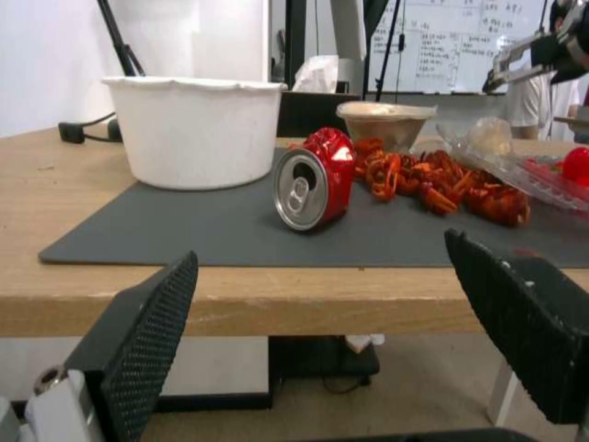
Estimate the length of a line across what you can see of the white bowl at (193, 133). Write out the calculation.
Physical size ≈ 18.2 cm
Endpoints: (120, 131), (275, 137)
Size in the image = √((275 - 120)² + (137 - 131)²) = 155 px
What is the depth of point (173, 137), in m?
0.32
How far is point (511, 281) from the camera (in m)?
0.08
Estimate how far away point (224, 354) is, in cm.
102.8
